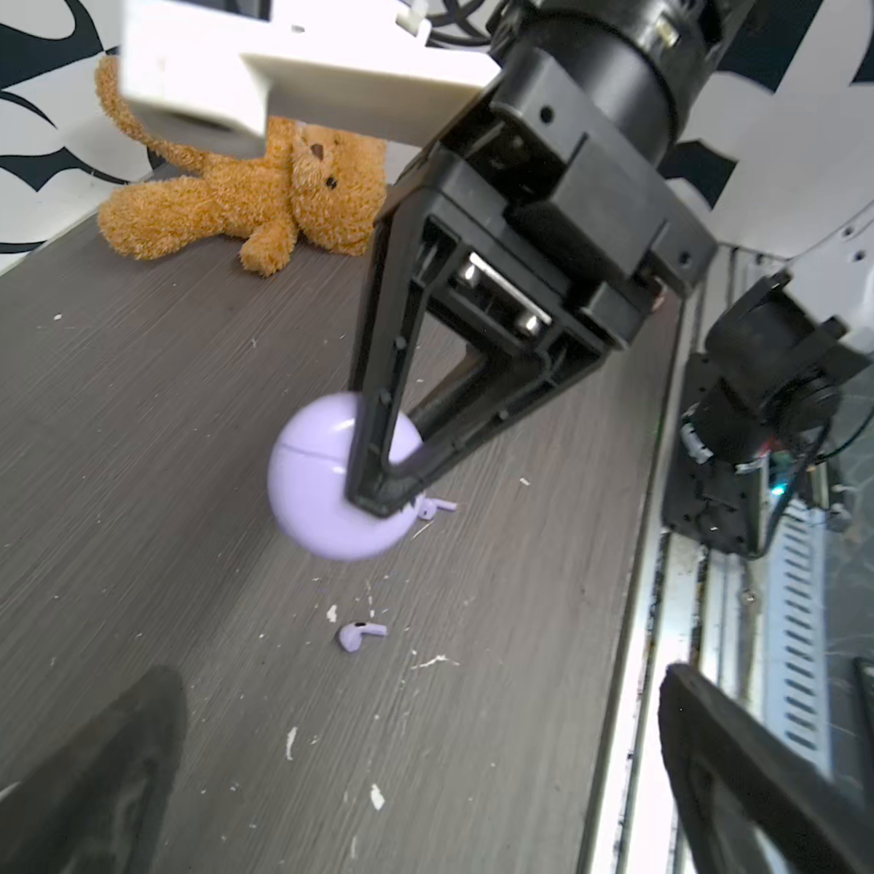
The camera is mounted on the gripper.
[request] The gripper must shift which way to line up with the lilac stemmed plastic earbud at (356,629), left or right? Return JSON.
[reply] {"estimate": "left"}
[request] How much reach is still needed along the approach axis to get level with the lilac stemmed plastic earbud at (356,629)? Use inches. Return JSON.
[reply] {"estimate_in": 6.9}
